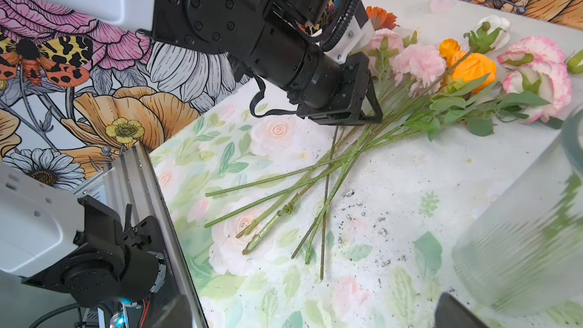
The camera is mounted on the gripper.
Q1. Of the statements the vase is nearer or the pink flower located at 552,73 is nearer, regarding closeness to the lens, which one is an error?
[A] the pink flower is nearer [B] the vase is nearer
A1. A

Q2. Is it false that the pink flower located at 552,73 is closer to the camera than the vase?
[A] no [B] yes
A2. B

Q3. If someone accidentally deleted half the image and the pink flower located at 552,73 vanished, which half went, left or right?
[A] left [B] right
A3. B

